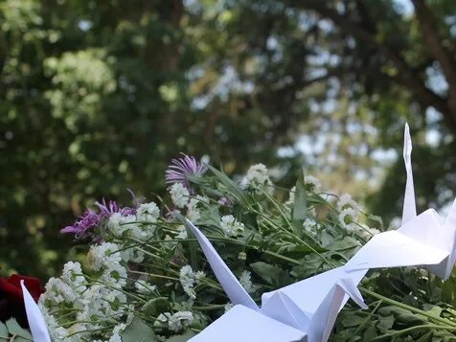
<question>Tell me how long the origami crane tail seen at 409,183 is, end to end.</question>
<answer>The estimated length of the origami crane tail seen at 409,183 is 3.8 inches.</answer>
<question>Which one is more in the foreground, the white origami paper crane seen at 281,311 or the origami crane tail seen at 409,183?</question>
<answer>Comparing how far the white origami paper crane seen at 281,311 and the origami crane tail seen at 409,183 are from the camera, the nearer is the white origami paper crane.</answer>
